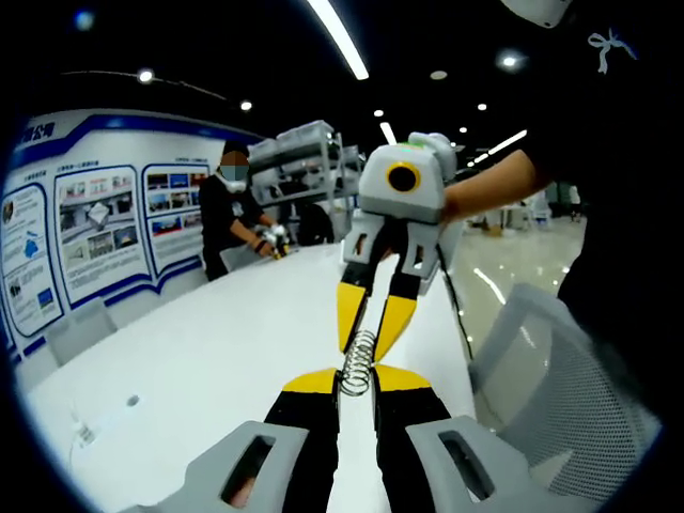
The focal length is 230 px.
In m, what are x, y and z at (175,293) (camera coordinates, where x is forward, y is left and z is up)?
(1.797, 1.756, -0.320)

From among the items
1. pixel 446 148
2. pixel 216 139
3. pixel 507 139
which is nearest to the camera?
pixel 446 148

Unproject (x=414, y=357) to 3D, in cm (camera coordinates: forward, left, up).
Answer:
(37.1, -11.8, -17.2)

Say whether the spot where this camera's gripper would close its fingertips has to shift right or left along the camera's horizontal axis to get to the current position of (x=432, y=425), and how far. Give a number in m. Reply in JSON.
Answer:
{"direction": "right", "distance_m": 0.023}

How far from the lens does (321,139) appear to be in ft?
6.832

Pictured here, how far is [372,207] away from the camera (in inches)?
7.91

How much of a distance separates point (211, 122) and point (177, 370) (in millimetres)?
3003

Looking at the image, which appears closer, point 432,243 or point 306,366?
point 432,243

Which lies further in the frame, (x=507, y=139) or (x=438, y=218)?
(x=507, y=139)

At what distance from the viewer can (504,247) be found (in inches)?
133.34

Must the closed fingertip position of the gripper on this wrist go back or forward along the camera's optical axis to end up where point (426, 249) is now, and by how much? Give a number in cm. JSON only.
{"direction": "forward", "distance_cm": 6.4}

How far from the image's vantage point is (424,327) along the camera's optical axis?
18.10 inches

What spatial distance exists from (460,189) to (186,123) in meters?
2.926

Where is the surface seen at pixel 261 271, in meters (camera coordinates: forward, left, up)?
(1.182, 0.480, -0.056)

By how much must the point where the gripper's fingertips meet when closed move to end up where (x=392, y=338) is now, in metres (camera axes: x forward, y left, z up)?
(0.022, -0.025, 0.010)

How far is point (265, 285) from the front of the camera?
924 mm

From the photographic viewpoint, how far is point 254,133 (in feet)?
9.562

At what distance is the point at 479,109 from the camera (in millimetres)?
3146

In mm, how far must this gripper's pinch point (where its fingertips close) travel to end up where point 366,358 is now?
18

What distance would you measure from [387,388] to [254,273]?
1228mm

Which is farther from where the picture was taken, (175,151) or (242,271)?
(175,151)

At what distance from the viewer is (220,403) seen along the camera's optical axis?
0.941 ft

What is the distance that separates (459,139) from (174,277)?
6292 mm

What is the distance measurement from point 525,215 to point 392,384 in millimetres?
5651

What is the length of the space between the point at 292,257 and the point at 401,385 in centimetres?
147.2

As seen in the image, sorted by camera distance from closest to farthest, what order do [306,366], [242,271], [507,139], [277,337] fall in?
[306,366]
[277,337]
[242,271]
[507,139]

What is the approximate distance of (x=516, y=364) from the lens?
224 millimetres
